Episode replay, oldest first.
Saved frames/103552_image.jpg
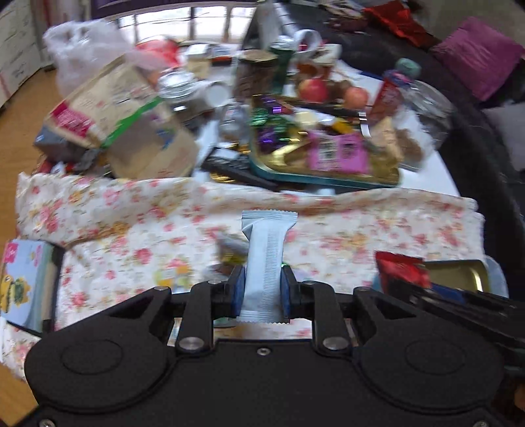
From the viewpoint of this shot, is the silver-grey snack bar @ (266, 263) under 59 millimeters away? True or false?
False.
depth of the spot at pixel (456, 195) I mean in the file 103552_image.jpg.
Around 492 millimeters.
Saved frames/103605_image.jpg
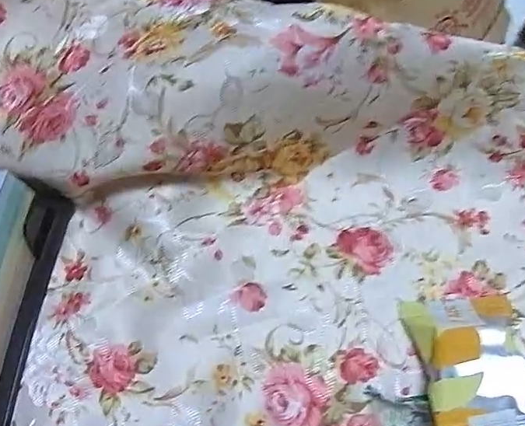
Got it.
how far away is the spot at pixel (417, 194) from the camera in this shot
Around 277 millimeters.
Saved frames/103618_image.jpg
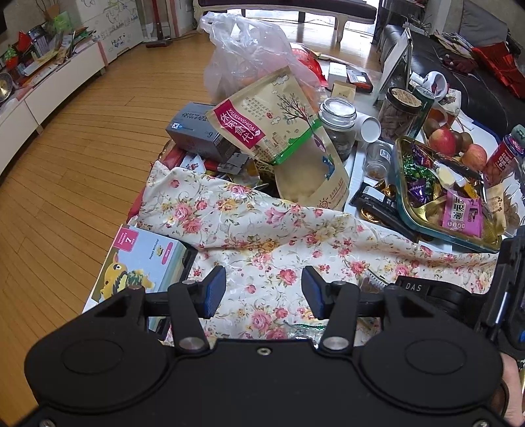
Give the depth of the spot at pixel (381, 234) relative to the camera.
Around 334 millimeters.
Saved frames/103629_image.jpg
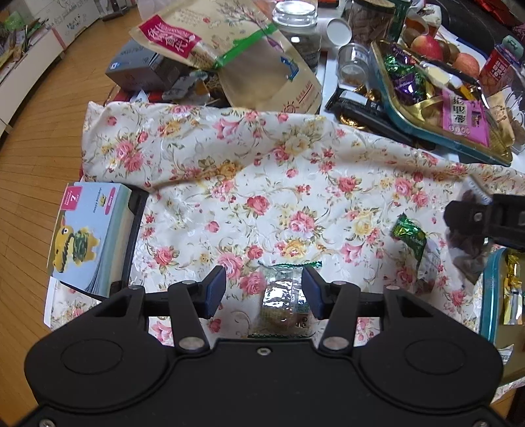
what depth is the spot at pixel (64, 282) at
Around 219 millimeters.
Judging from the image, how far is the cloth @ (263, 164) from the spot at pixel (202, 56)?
Around 145 millimeters.
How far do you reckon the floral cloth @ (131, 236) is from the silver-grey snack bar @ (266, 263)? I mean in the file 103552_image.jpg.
Around 267 millimeters.
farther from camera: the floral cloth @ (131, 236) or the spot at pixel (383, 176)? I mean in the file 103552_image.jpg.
The spot at pixel (383, 176).
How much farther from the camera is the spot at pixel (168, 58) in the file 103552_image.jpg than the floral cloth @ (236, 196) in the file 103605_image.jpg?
179 millimeters.
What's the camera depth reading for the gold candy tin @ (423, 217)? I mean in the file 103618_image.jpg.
Around 330 millimeters.
